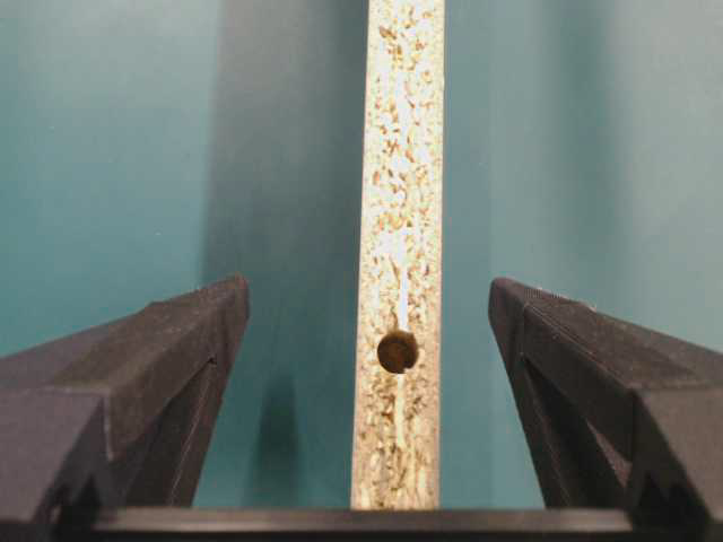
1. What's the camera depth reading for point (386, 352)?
14.1 centimetres
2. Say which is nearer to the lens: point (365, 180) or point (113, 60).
point (365, 180)
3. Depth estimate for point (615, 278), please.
18.8 centimetres
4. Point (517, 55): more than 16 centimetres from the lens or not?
yes
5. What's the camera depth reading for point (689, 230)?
19.1 centimetres
